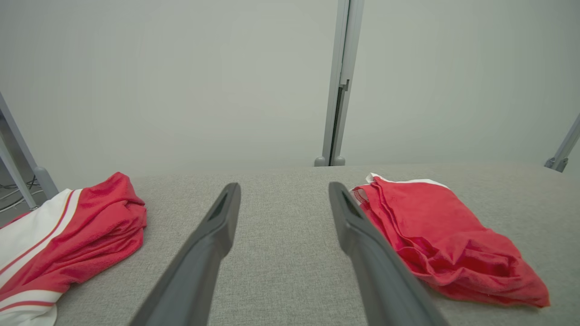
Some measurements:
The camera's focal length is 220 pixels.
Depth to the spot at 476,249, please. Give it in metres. Approx. 0.198 m
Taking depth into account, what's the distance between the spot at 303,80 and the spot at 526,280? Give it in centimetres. Approx. 64.4 cm
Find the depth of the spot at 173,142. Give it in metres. Approx. 0.728 m
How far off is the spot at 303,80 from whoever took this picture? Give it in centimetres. Approx. 68.1 cm
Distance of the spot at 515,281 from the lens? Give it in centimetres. Approx. 18.0 cm
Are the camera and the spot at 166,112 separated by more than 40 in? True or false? False
